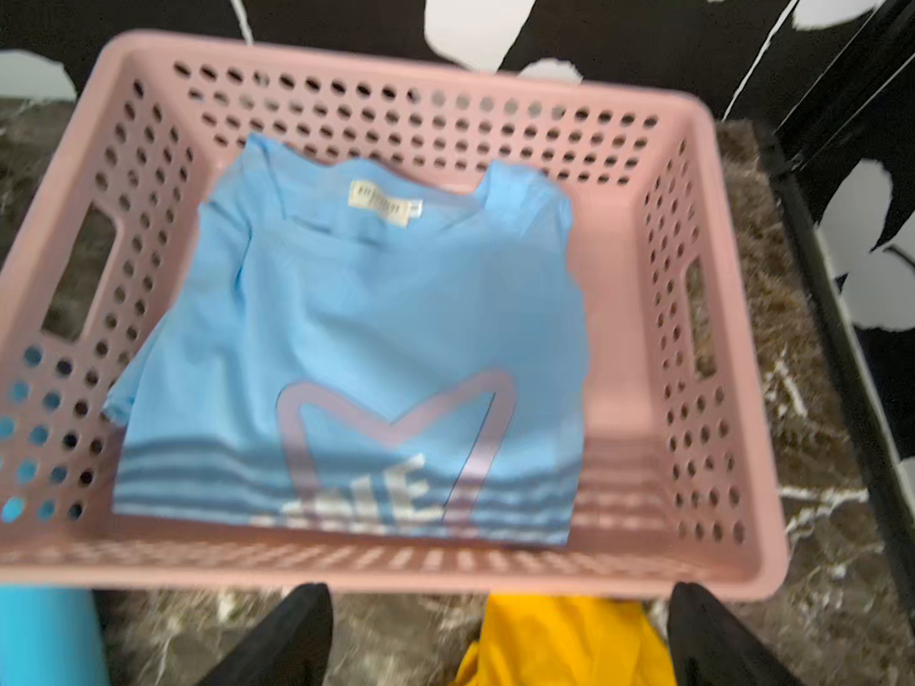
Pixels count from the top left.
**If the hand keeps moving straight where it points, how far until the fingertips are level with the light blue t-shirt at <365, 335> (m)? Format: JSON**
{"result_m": 0.161}

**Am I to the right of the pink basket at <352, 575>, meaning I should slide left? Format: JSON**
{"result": true}

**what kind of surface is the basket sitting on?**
it's on a brown, marble-look surface with pale veins.

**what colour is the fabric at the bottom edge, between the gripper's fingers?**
it's a bright yellow.

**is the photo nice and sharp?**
no, it's a bit soft and blurry.

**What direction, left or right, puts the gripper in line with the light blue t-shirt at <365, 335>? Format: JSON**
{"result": "left"}

